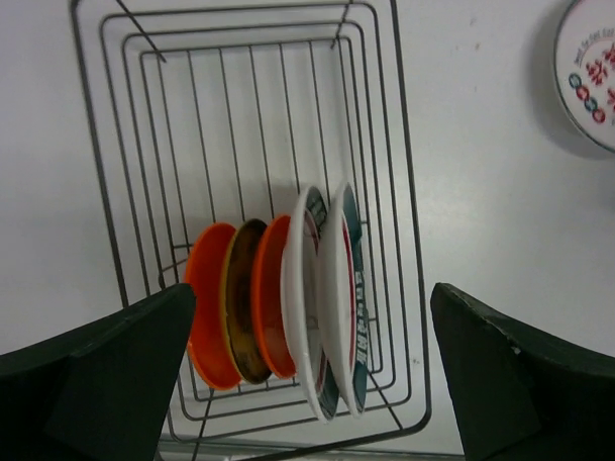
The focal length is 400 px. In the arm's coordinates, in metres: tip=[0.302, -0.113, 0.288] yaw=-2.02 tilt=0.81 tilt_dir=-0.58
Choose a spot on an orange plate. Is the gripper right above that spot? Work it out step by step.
Orange plate: pixel (207, 346)
Going straight down, the gripper lands at: (295, 259)
Offset right in the picture ~ -0.065 m
Offset up in the picture ~ -0.072 m
Picture right, in the arm's axes = (cos(yaw), sin(yaw)) = (cos(-2.02), sin(-2.02)) = (-0.434, -0.901)
Picture up, in the arm's axes = (-sin(yaw), cos(yaw)) = (0.901, -0.434)
Move = offset right * picture right + offset up * picture up = -0.065 * (-0.434, -0.901) + (-0.072) * (0.901, -0.434) = (-0.037, 0.090) m
New position = tip + move = (0.302, -0.113) + (-0.037, 0.090) = (0.265, -0.023) m
Distance to move = sqrt((-0.037)**2 + 0.090**2) = 0.097 m
Lined up (within 0.02 m)? 0.097 >= 0.02, so no
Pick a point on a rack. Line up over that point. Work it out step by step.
Rack: pixel (223, 108)
Going straight down, the gripper lands at: (295, 259)
Offset right in the picture ~ -0.063 m
Offset up in the picture ~ 0.138 m
Picture right, in the arm's axes = (cos(yaw), sin(yaw)) = (cos(-2.02), sin(-2.02)) = (-0.434, -0.901)
Picture up, in the arm's axes = (-sin(yaw), cos(yaw)) = (0.901, -0.434)
Move = offset right * picture right + offset up * picture up = -0.063 * (-0.434, -0.901) + 0.138 * (0.901, -0.434) = (0.152, -0.003) m
New position = tip + move = (0.302, -0.113) + (0.152, -0.003) = (0.454, -0.116) m
Distance to move = sqrt(0.152**2 + (-0.003)**2) = 0.152 m
Lined up before the move (within 0.02 m)? 0.152 >= 0.02, so no
